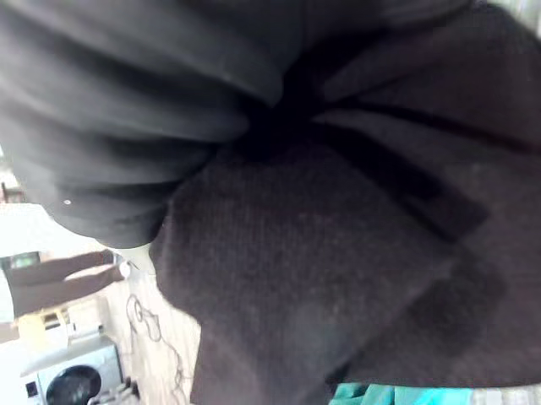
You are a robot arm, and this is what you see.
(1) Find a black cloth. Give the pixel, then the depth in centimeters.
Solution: (338, 278), 6.1 cm
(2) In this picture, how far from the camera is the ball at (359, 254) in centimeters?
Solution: I can't find the ball in this picture.
